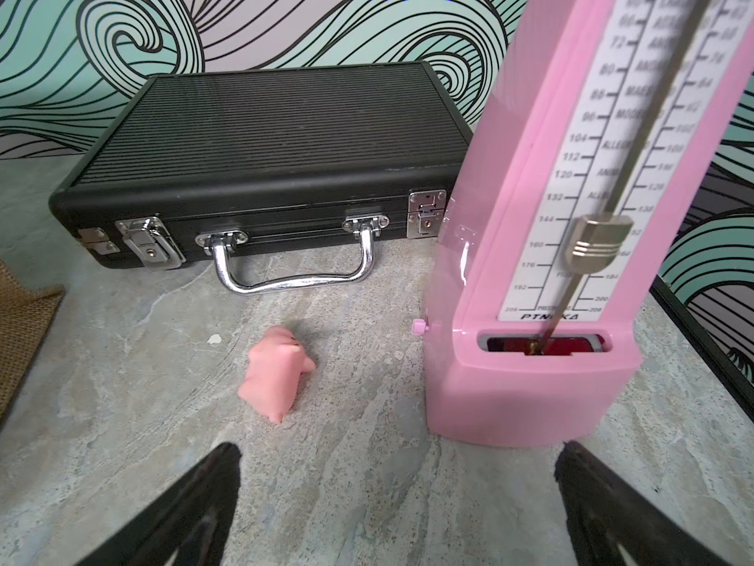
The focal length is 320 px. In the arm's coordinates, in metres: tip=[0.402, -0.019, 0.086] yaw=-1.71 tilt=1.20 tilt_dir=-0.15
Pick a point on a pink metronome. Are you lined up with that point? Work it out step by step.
Pink metronome: pixel (623, 79)
Spot straight below the gripper: (385, 511)
Gap right in the picture ~ 0.061 m
Gap up in the picture ~ 0.071 m
Picture right, in the arm's axes = (cos(yaw), sin(yaw)) = (cos(-1.71), sin(-1.71)) = (-0.139, -0.990)
Picture up, in the arm's axes = (-sin(yaw), cos(yaw)) = (0.990, -0.139)
Move = gap right * picture right + gap up * picture up = 0.061 * (-0.139, -0.990) + 0.071 * (0.990, -0.139) = (0.062, -0.070) m
Goal = tip + move = (0.402, -0.019) + (0.062, -0.070) = (0.464, -0.089) m
Length of the move = sqrt(0.062**2 + (-0.070)**2) = 0.094 m
Lined up (within 0.02 m)? 0.094 >= 0.02, so no
